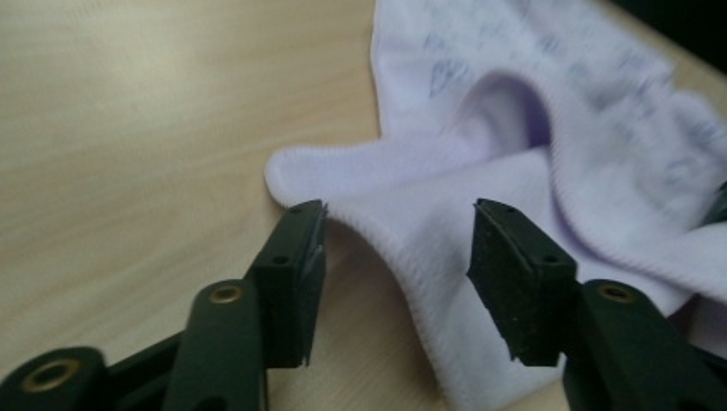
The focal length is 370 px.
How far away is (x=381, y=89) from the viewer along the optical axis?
0.721 feet

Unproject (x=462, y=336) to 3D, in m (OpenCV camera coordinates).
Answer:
(0.028, 0.037, 0.106)

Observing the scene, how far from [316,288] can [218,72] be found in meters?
0.15

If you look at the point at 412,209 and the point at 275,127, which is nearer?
the point at 412,209

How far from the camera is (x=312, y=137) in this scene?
0.613ft

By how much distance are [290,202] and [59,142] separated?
0.09 metres

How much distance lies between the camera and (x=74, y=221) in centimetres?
12.6

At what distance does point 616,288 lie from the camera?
0.07 m

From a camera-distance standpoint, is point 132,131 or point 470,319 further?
point 132,131

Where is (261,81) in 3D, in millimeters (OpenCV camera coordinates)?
(-54, -66, 197)

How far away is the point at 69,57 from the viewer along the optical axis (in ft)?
0.54

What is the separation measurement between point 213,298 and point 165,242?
0.08 meters

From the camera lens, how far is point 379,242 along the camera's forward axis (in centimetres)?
10.1

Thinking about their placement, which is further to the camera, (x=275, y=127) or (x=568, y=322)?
(x=275, y=127)

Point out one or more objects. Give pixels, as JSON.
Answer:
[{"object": "towel", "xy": [480, 161]}]

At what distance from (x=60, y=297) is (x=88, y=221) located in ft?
0.09

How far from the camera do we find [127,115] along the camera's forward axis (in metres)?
0.16

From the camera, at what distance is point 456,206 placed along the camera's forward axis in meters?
0.13
